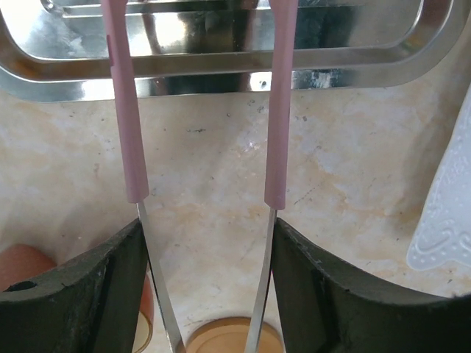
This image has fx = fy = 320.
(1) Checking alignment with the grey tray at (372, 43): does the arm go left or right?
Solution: It's right for the grey tray at (372, 43).
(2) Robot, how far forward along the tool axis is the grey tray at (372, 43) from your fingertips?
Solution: About 8.9 cm, forward only.
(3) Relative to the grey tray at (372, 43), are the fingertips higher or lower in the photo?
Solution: In the photo, the fingertips appear lower than the grey tray at (372, 43).
